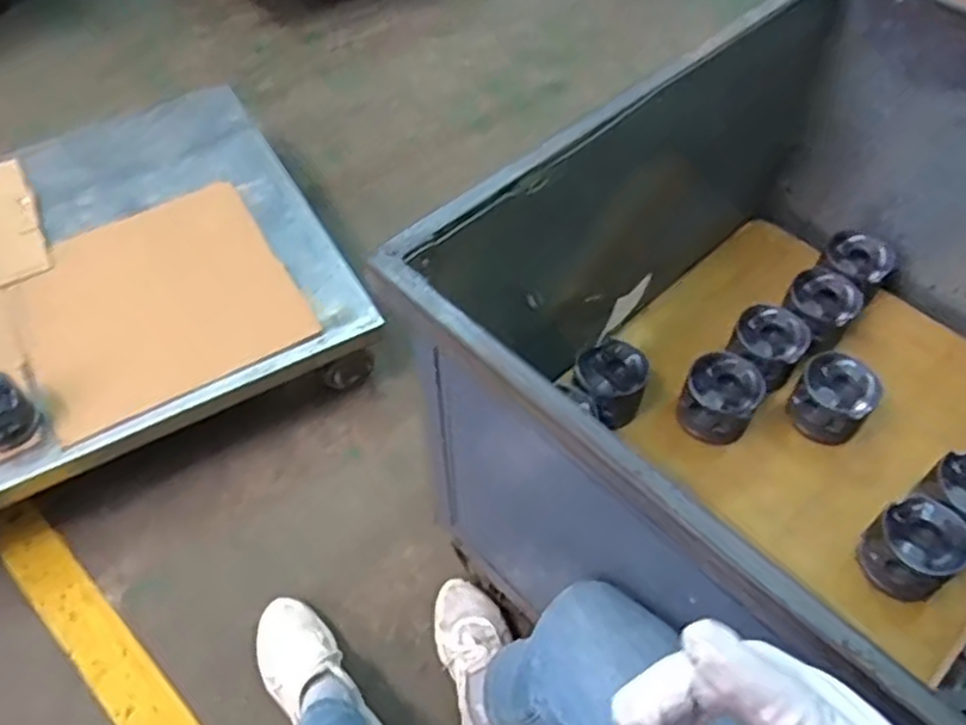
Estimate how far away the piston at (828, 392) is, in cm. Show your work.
Edge pixels: (857, 358), (811, 440)
Physical size ≈ 11.4 cm
Size in pixels = √((857 − 811)² + (440 − 358)²) = 94 px
Focal length ≈ 760 px
Depth = focal length × physical size ÷ size in pixels = 760 × 11.4 ÷ 94 = 92.2 cm
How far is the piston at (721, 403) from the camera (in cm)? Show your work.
Edge pixels: (740, 356), (698, 440)
Physical size ≈ 11.6 cm
Size in pixels = √((740 − 698)² + (440 − 356)²) = 94 px
Depth = focal length × physical size ÷ size in pixels = 760 × 11.6 ÷ 94 = 93.8 cm
